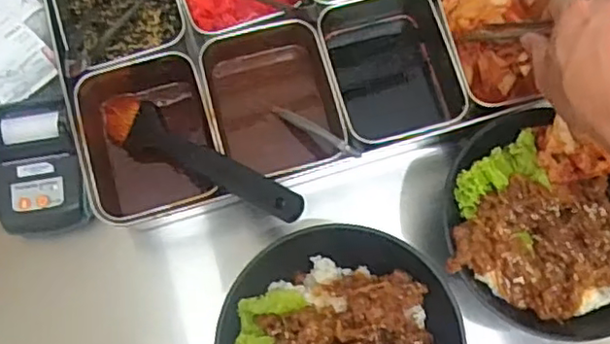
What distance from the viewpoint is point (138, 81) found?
1.908ft

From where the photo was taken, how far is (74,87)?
52.6cm

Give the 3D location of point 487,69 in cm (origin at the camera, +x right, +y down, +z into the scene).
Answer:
(16.5, -9.3, 58.5)

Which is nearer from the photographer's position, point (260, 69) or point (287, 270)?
point (287, 270)

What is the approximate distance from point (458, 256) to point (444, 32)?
19.3 centimetres

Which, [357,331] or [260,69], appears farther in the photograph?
[260,69]

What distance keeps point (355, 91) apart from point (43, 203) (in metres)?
0.36

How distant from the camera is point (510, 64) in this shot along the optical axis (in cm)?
58.4

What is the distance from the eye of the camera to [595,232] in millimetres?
507

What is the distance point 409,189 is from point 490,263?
155mm

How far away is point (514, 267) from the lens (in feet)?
1.64

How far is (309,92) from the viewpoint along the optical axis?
58.3 cm

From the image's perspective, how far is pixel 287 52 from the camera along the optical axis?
58.2cm

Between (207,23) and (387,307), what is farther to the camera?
(207,23)

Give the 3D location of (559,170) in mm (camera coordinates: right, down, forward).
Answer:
(207, -1, 525)

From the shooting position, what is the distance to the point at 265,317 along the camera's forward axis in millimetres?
492

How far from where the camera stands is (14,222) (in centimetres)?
52.8

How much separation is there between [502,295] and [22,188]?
0.39 meters

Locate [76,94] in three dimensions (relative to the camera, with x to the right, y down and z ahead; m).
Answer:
(-0.187, -0.063, 0.527)

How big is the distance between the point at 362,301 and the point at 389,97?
1.017ft

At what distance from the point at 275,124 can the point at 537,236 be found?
0.24 metres
